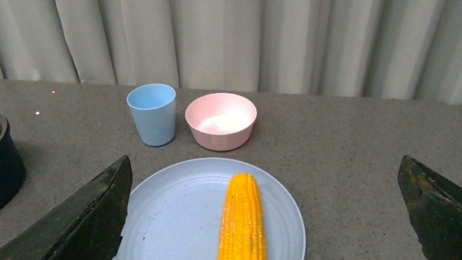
In the eye-in-hand camera, the up/down gap between the gripper's aim and the corn seen at [241, 257] is 23 cm down.
The approach-axis offset between the TCP and the corn seen at [241, 257] is 12 cm.
